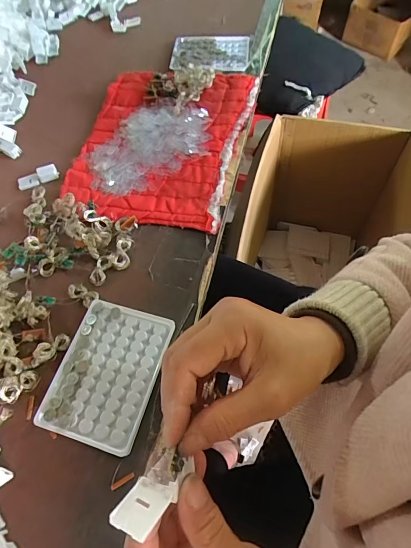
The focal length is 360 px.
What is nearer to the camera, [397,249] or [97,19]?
[397,249]

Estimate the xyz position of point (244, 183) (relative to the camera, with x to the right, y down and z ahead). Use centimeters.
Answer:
(13.8, -32.4, 127.1)

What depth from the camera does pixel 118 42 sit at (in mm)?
652

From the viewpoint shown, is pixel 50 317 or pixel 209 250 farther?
pixel 209 250

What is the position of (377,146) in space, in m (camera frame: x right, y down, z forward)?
(0.414, -0.306, 0.854)

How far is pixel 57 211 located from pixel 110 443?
0.29 metres

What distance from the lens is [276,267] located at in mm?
1099

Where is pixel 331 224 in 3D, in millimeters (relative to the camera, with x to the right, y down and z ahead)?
(402, -158, 1130)

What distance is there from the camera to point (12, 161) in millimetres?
524

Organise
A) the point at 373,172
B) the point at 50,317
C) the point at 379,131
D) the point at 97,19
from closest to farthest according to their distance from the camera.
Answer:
the point at 50,317
the point at 97,19
the point at 379,131
the point at 373,172

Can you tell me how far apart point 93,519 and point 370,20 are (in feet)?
7.65

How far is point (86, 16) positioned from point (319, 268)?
2.797ft

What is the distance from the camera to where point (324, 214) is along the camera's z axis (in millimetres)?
1104

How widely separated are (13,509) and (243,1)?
0.80 m

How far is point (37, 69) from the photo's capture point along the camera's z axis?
636 millimetres

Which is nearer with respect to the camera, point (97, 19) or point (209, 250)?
point (209, 250)

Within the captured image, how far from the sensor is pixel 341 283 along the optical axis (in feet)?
0.96

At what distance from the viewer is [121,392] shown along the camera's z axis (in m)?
0.34

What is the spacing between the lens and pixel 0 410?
1.094 feet

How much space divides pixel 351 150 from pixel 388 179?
0.489 feet

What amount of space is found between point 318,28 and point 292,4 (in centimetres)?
20.4

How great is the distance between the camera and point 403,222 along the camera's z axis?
1036 millimetres

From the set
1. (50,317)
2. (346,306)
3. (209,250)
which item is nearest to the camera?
(346,306)
